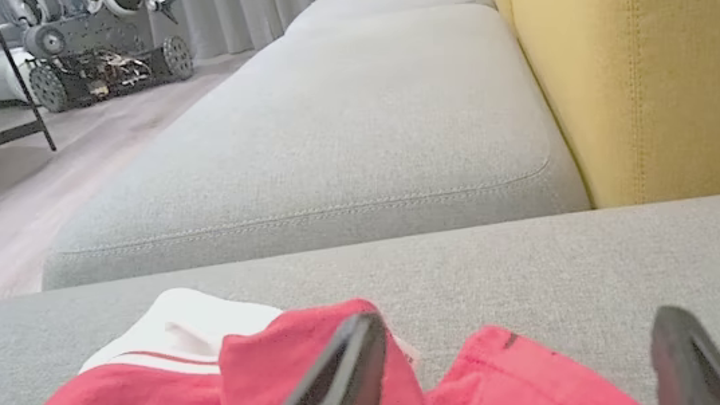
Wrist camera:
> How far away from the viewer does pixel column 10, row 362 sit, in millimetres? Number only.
422
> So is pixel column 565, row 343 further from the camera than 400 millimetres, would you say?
Nope.
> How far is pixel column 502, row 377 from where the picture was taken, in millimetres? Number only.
239
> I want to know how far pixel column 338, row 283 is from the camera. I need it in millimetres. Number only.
415
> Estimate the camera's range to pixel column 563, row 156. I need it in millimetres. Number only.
683
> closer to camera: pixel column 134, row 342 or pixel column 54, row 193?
pixel column 134, row 342
